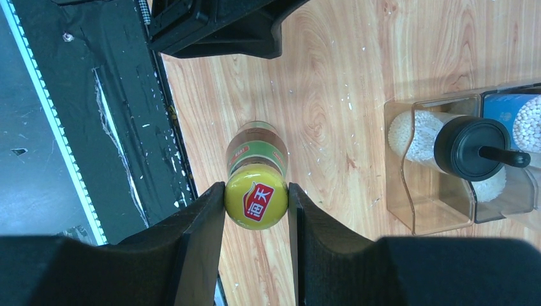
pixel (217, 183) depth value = 13.7 centimetres
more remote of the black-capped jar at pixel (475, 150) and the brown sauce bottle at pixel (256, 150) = The black-capped jar
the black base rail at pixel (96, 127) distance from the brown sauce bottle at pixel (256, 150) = 23.9 centimetres
